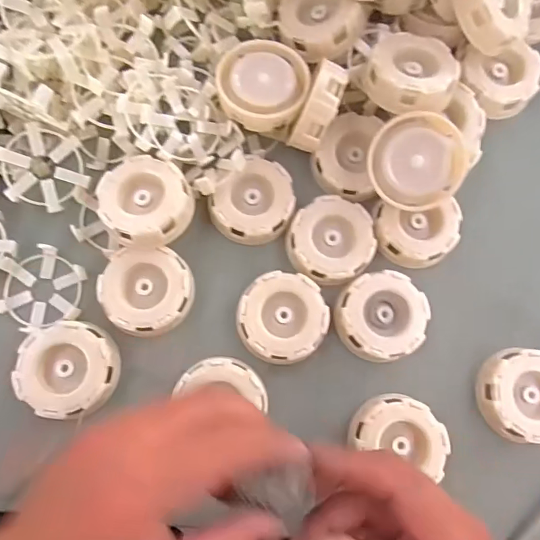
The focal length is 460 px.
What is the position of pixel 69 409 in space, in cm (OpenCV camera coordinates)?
(-12.6, 8.8, 29.1)

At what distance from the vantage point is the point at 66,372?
0.300 m

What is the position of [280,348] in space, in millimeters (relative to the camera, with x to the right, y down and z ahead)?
(7, 52, 308)

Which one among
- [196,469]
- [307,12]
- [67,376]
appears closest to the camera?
[196,469]

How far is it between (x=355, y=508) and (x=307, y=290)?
13.5cm

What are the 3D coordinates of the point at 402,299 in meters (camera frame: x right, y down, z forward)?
(0.092, 0.021, 0.320)

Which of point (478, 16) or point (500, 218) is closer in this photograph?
point (478, 16)

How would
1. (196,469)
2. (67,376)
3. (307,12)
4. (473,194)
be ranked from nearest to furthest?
(196,469)
(67,376)
(307,12)
(473,194)

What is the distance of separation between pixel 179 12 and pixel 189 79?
4.6 centimetres

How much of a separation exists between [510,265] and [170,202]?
10.16 inches

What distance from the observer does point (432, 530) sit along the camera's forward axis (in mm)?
209

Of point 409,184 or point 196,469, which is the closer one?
point 196,469

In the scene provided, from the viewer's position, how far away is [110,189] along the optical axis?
1.004ft

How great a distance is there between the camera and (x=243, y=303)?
313mm

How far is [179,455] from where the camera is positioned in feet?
0.640

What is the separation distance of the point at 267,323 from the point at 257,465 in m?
0.127

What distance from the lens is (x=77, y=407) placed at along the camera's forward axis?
0.292 metres

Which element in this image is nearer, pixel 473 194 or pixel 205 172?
pixel 205 172

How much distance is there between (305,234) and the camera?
0.326 metres

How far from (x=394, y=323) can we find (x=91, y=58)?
27.2 cm

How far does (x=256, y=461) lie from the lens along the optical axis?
0.686 feet

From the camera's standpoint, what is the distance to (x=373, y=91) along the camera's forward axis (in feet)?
1.030

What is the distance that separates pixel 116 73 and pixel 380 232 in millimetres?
212
